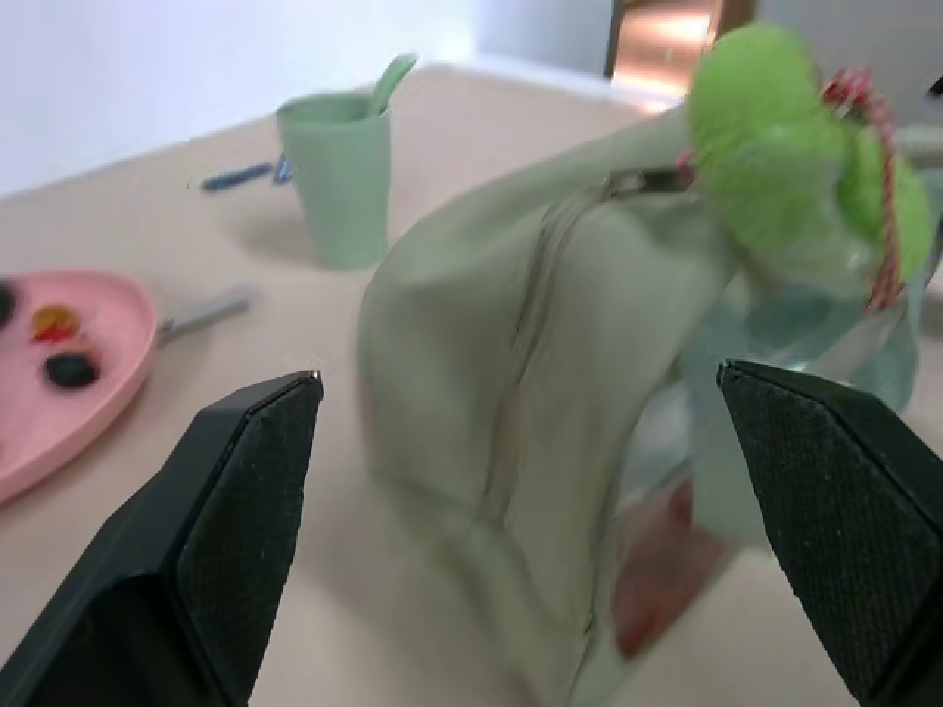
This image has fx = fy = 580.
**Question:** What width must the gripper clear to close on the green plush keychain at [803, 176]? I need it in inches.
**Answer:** Side to side, the width of the green plush keychain at [803, 176] is about 1.5 inches.

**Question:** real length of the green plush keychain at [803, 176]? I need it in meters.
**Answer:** The span of the green plush keychain at [803, 176] along its longest direction is 0.070 meters.

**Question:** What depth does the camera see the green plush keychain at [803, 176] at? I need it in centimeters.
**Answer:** The distance between the lens and the green plush keychain at [803, 176] is 11.4 centimeters.

